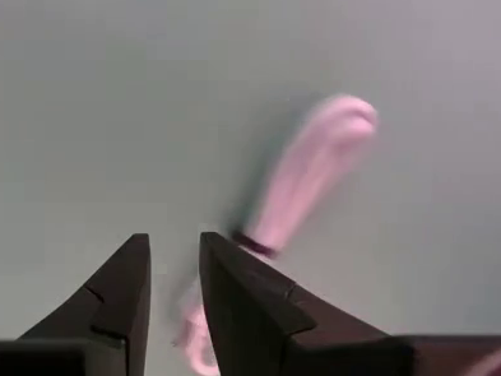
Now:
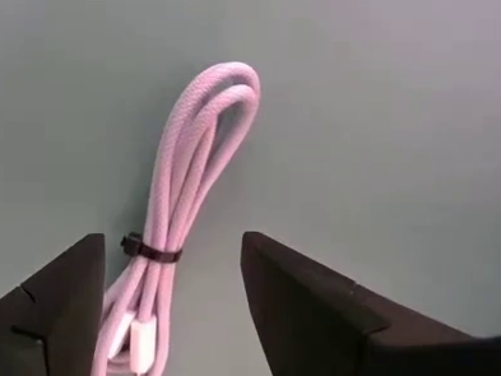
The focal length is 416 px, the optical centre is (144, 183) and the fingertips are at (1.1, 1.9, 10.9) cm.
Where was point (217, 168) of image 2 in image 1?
[326, 185]
